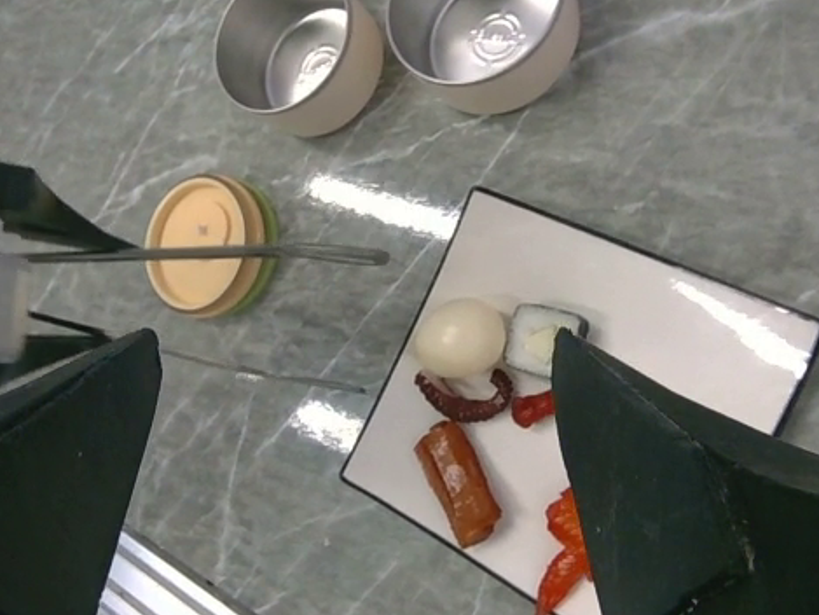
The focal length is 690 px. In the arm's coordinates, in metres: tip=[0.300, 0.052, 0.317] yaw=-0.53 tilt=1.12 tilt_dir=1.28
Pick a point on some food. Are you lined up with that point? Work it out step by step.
Food: pixel (461, 334)
Spot straight below the gripper: (600, 377)
Offset right in the image ≈ -0.071 m
Offset up in the image ≈ 0.026 m
Image right, in the arm's axes = (cos(yaw), sin(yaw)) = (cos(-0.53), sin(-0.53)) = (0.863, -0.506)
Image up, in the arm's axes = (-sin(yaw), cos(yaw)) = (0.506, 0.863)
Move = offset right * image right + offset up * image up = -0.071 * (0.863, -0.506) + 0.026 * (0.506, 0.863) = (-0.048, 0.058) m
Target = tip + move = (0.300, 0.052) + (-0.048, 0.058) = (0.252, 0.110) m
Length of the move = sqrt((-0.048)^2 + 0.058^2) = 0.075 m
Lined up (within 0.02 m)? 0.075 >= 0.02, so no
